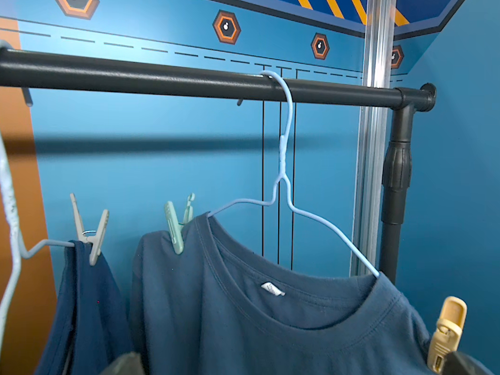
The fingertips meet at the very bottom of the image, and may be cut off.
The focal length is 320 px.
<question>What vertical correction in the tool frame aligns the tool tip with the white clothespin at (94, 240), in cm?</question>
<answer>Down: 11.0 cm</answer>
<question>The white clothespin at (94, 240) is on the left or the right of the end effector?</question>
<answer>Left</answer>
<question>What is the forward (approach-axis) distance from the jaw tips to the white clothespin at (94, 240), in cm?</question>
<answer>Approximately 21.9 cm</answer>
